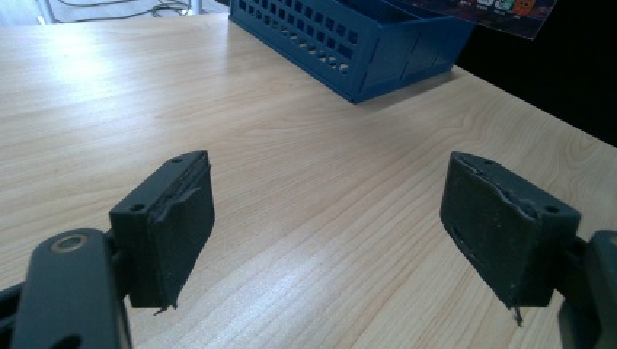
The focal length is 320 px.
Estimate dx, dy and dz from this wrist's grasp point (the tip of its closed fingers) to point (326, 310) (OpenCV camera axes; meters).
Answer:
(0.001, 0.072, 0.067)

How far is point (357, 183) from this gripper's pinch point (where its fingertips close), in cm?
15.3

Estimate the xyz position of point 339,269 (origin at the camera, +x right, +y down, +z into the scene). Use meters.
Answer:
(0.021, 0.061, 0.201)

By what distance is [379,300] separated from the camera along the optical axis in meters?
0.191

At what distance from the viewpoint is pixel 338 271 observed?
20.0cm

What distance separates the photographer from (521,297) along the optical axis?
0.074m

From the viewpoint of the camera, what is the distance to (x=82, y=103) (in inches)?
10.35

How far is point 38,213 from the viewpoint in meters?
0.186

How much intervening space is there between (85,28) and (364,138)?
1.114 ft

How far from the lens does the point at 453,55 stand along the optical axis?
1.529ft

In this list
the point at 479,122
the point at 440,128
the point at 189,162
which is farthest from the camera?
the point at 479,122

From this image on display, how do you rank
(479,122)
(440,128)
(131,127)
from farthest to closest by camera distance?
(479,122) → (440,128) → (131,127)

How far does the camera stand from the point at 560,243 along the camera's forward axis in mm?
69

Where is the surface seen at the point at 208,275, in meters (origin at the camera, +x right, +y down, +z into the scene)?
(-0.056, 0.059, 0.181)

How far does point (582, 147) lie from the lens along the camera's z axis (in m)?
0.398

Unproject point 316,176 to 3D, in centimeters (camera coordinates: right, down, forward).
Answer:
(0.8, 0.2, 25.8)

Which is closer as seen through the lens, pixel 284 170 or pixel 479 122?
pixel 284 170

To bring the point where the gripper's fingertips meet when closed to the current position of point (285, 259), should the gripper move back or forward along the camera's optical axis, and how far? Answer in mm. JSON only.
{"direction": "forward", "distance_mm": 86}

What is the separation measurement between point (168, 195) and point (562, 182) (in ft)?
1.300

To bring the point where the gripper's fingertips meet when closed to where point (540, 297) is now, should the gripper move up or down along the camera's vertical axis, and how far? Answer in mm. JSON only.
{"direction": "down", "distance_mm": 23}

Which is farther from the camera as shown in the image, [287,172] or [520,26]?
[520,26]

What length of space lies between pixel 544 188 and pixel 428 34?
0.212 meters

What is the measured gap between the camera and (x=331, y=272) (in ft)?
0.648

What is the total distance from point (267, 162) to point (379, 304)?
0.446ft

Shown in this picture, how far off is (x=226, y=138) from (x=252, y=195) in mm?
67

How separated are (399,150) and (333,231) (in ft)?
0.432

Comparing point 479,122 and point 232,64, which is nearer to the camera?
point 232,64
